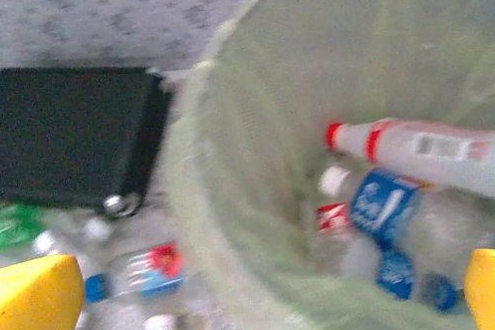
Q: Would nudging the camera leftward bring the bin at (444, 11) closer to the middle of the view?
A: No
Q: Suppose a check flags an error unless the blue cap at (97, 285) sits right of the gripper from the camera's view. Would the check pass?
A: No
